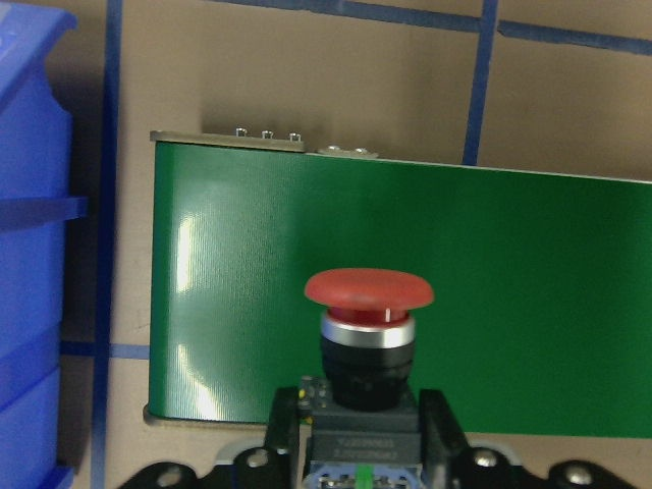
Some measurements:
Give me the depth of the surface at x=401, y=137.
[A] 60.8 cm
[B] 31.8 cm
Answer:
B
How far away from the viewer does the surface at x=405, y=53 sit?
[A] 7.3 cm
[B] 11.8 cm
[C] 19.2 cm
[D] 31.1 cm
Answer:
D
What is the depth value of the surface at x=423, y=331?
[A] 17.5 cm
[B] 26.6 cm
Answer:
B
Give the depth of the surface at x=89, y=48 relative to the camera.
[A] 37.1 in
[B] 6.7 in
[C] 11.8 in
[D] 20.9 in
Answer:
C
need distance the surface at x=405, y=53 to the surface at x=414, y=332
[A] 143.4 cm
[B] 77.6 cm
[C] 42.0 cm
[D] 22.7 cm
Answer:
D
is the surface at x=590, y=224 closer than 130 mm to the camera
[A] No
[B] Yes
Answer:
A
